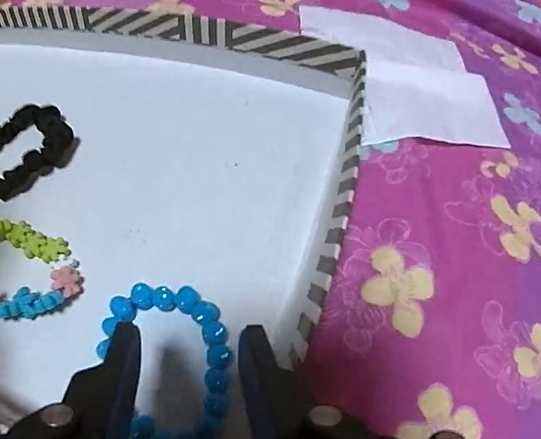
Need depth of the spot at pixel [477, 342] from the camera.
The range from the camera to the spot at pixel [477, 342] is 16.8cm.
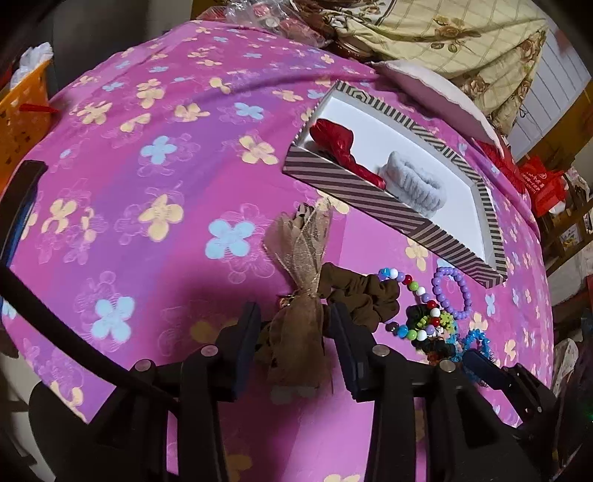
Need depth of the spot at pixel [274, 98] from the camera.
The range from the camera to the spot at pixel [274, 98] is 27.6cm.
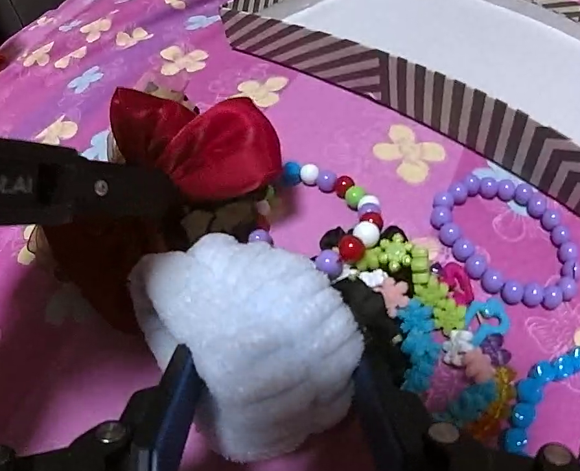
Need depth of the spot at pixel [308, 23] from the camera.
The range from the camera to the spot at pixel [308, 23] is 29.8cm.
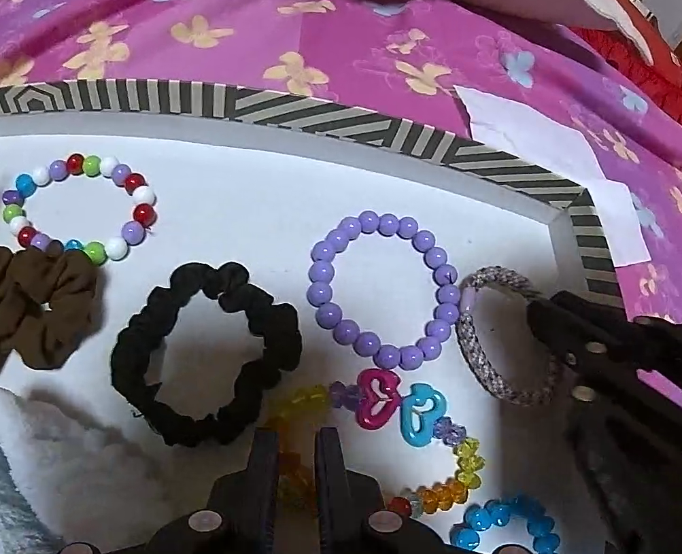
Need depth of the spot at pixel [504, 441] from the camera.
The range from the camera to the spot at pixel [504, 441] is 15.6cm.
